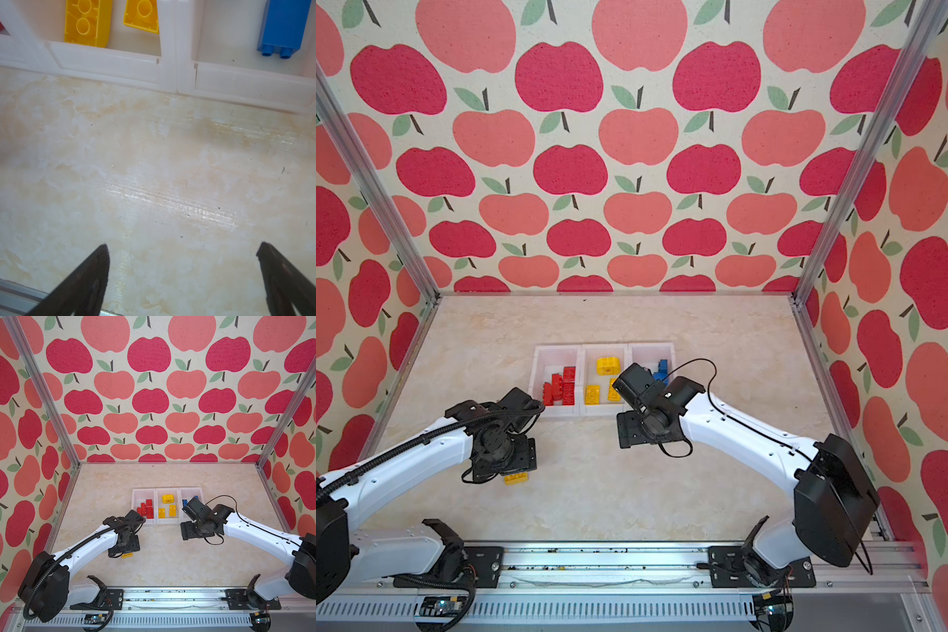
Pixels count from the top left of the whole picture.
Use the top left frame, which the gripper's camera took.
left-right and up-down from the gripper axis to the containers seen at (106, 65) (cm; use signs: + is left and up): [6, 8]
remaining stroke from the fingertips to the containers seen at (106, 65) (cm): 10
